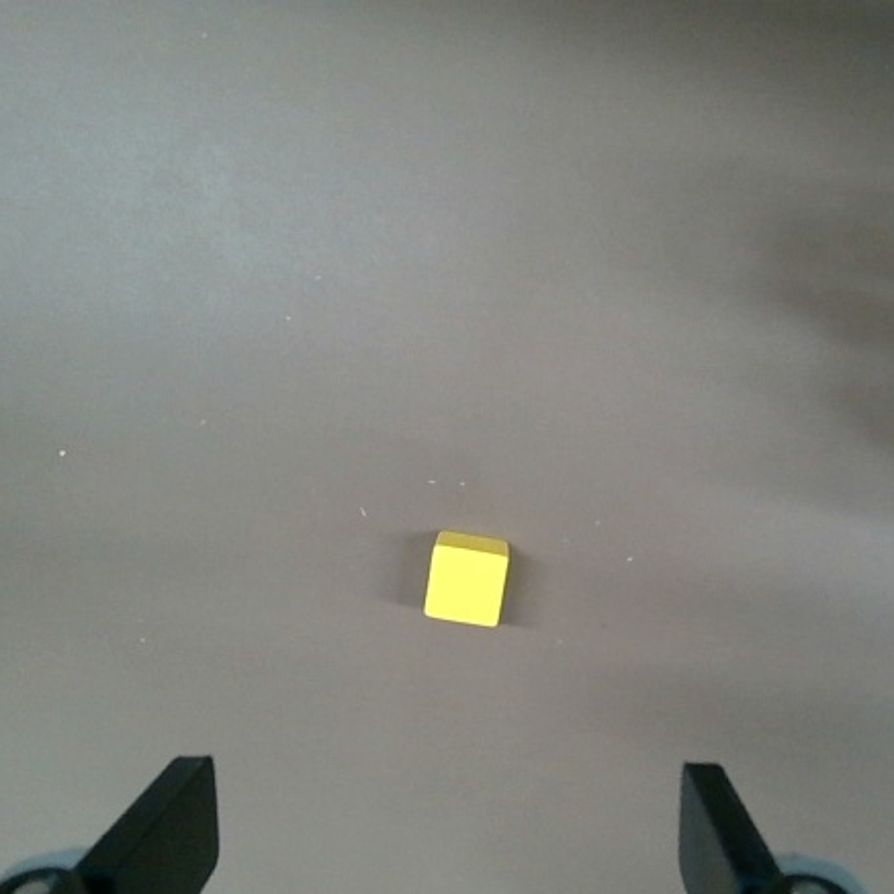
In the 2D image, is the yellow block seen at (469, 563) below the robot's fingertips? No.
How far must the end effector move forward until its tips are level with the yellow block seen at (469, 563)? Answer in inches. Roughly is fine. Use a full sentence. For the fingertips to be even with the yellow block seen at (469, 563), the arm must advance 14 in.
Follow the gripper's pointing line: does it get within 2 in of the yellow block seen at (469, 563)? Yes
